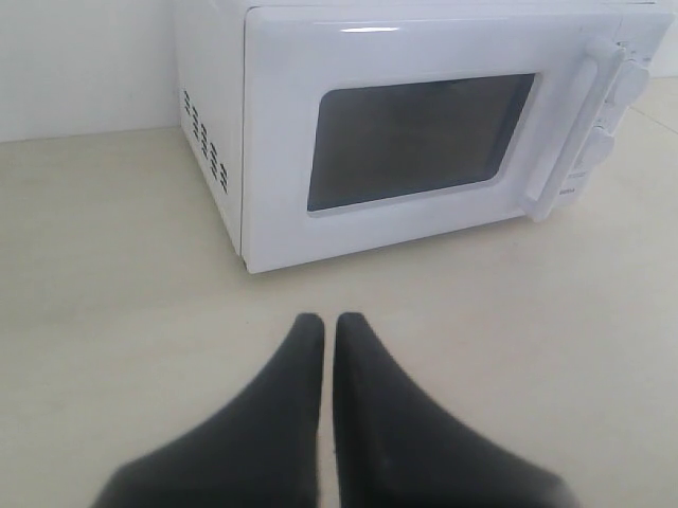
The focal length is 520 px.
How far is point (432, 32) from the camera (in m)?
0.388
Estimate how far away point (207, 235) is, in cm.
55.7
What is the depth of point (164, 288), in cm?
49.4
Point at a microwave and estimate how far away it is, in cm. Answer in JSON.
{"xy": [286, 159], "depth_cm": 42.5}
